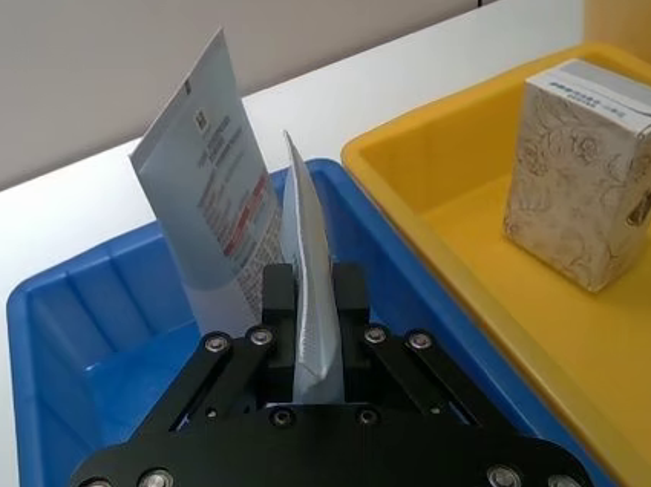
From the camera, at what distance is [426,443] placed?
0.377ft

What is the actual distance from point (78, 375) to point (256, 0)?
311mm

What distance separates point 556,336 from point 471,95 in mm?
137

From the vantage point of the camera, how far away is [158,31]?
44.1cm

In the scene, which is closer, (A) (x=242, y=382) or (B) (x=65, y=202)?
(A) (x=242, y=382)

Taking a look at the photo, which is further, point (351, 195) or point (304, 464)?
point (351, 195)

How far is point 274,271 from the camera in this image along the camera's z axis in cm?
16.6

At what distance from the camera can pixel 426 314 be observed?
252mm

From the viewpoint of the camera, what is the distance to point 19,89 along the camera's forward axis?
1.372 ft

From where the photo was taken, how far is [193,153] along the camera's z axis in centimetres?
18.8

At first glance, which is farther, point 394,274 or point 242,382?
point 394,274

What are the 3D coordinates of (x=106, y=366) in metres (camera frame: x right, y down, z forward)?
(-0.118, 0.066, 0.322)

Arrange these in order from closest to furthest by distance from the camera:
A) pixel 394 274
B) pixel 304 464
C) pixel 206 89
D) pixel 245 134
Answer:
pixel 304 464
pixel 206 89
pixel 245 134
pixel 394 274

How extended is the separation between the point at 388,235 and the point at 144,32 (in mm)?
278

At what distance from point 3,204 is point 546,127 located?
38.1cm

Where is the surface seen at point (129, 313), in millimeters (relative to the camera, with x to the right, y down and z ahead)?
(-103, 36, 313)

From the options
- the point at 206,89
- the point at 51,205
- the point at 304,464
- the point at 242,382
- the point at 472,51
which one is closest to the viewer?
the point at 304,464

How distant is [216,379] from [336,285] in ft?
0.133

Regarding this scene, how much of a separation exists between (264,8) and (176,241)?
338mm

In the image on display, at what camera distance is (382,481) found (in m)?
0.107

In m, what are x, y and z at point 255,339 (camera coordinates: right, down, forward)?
(-0.018, 0.024, 0.151)

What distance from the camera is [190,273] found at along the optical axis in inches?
7.85

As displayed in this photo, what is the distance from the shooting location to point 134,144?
0.470 m
